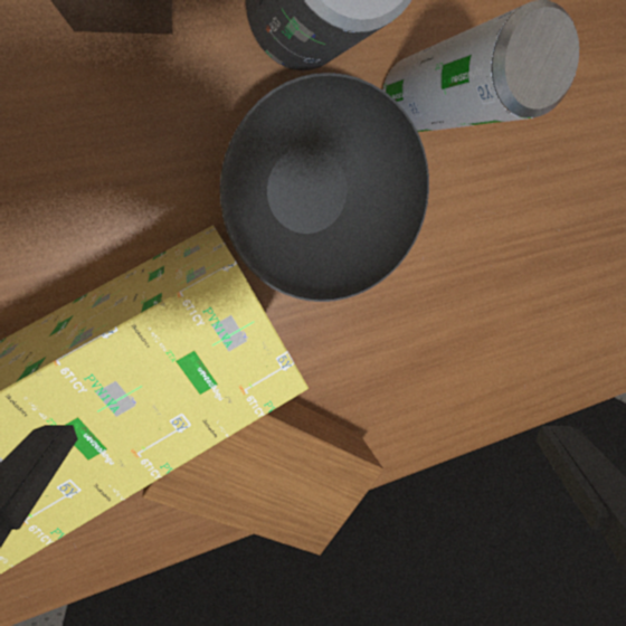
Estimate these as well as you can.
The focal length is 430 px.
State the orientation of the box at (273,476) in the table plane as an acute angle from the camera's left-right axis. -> ~36°.
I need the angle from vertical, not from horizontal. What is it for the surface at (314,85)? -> ~16°.
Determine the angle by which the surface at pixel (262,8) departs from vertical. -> ~0°.
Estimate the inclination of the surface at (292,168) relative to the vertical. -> ~90°.
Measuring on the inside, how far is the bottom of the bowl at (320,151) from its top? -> ~5.6 centimeters.
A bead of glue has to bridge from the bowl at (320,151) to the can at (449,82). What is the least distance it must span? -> ~1.1 centimeters.
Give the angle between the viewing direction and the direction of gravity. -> ~25°.
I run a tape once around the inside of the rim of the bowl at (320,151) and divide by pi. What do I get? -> ~14.2 centimeters.
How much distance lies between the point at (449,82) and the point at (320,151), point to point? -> ~10.8 centimeters.
